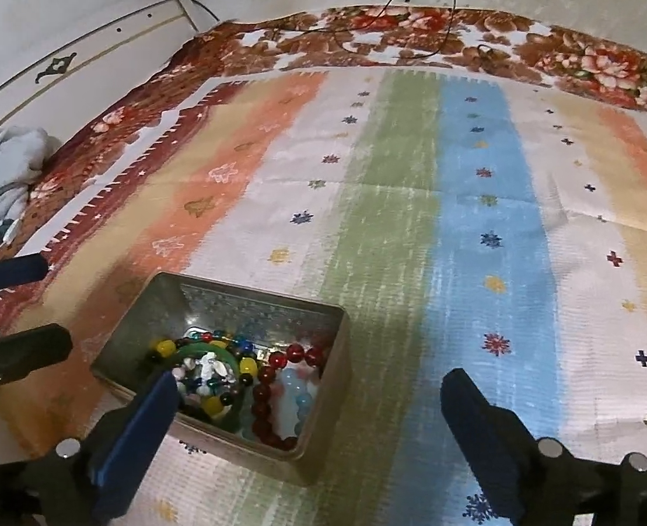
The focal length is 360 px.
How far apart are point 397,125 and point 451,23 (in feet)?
2.003

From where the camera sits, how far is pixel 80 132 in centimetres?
69.6

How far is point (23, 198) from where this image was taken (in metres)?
0.489

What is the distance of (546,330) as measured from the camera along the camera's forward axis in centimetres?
23.9

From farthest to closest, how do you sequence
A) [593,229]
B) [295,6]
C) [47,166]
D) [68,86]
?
1. [295,6]
2. [68,86]
3. [47,166]
4. [593,229]

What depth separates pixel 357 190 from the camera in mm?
391

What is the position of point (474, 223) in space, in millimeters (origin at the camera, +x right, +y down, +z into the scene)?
(150, -40, 333)

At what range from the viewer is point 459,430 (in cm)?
9.5

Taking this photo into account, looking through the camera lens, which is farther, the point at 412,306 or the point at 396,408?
the point at 412,306

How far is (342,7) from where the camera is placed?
0.931 metres

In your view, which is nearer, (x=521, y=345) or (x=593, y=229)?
(x=521, y=345)

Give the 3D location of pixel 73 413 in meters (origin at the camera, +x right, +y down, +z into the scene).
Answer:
(-0.207, 0.123, 0.224)

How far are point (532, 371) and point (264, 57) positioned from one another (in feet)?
2.972

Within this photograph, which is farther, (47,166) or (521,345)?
(47,166)

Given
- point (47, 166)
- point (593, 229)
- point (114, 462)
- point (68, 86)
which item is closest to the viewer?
point (114, 462)

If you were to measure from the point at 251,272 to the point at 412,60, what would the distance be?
0.646 meters

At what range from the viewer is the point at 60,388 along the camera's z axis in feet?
0.790

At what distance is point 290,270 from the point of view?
319 millimetres

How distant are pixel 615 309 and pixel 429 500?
23.2 cm

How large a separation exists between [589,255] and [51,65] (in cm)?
117.8

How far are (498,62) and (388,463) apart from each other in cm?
85.1

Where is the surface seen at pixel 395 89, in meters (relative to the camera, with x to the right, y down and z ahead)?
(0.131, -0.310, 0.580)

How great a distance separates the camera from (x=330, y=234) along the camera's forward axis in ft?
1.134
